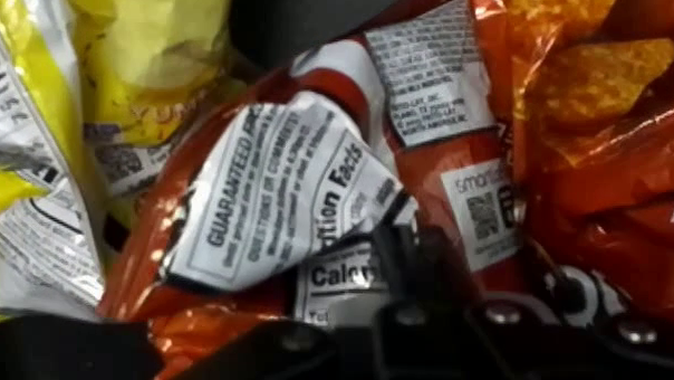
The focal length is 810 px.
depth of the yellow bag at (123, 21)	0.179 meters.
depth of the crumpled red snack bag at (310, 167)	0.169 meters.
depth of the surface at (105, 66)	0.183 meters.
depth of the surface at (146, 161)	0.201 meters.
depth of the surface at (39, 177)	0.195 meters.
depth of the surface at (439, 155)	0.197 meters.
